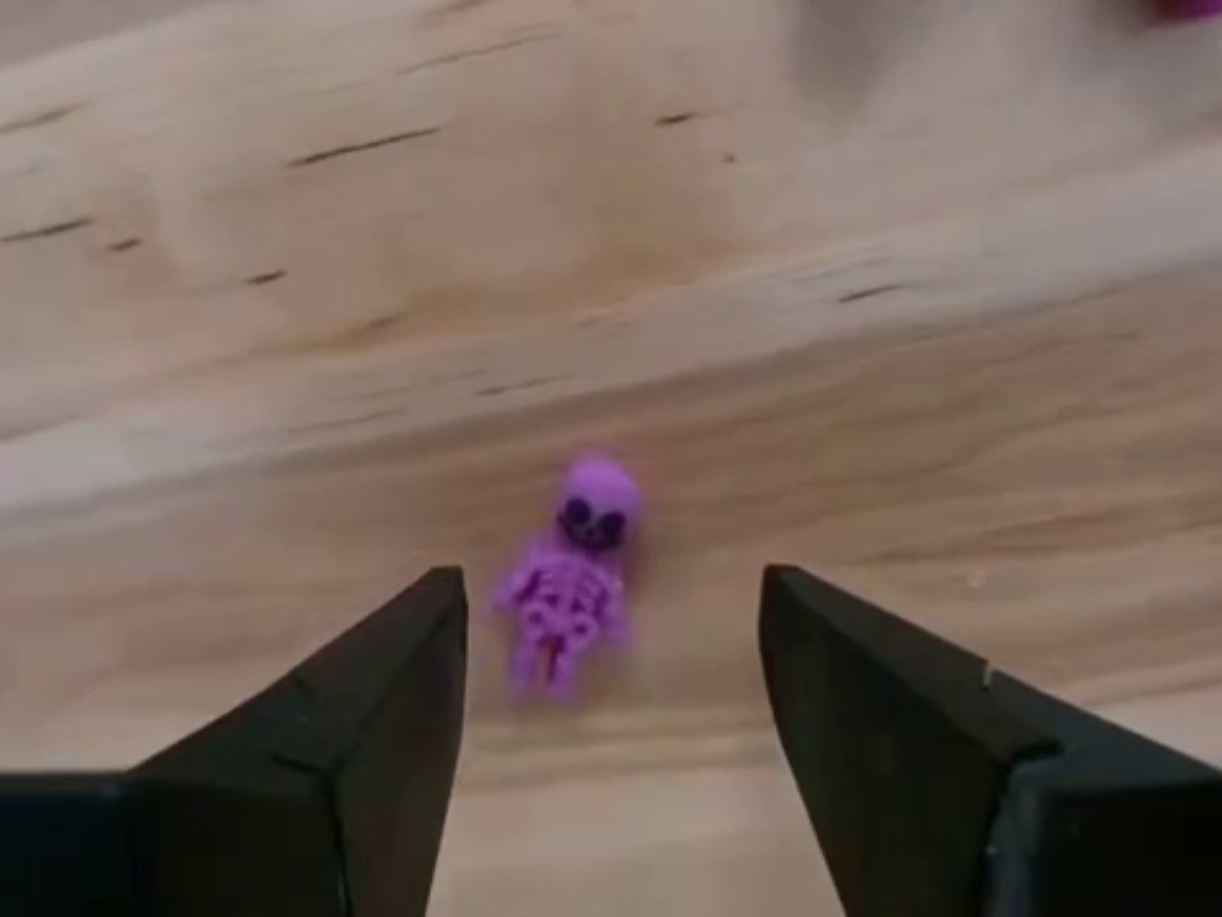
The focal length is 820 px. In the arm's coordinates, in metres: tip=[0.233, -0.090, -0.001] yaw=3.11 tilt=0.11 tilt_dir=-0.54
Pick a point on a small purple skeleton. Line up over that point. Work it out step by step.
Small purple skeleton: pixel (579, 574)
Where the gripper would land: (627, 562)
Offset right in the image ≈ -0.007 m
Offset up in the image ≈ -0.001 m
Image right, in the arm's axes = (cos(yaw), sin(yaw)) = (cos(3.11), sin(3.11)) = (-1.000, 0.032)
Image up, in the arm's axes = (-sin(yaw), cos(yaw)) = (-0.032, -1.000)
Move = offset right × image right + offset up × image up = -0.007 × (-1.000, 0.032) + (-0.001) × (-0.032, -1.000) = (0.007, 0.001) m
Goal = tip + move = (0.233, -0.090) + (0.007, 0.001) = (0.240, -0.089) m
Distance to move = √(0.007² + 0.001²) = 0.007 m
Lined up to begin with (within 0.02 m)? 0.007 < 0.02, so yes
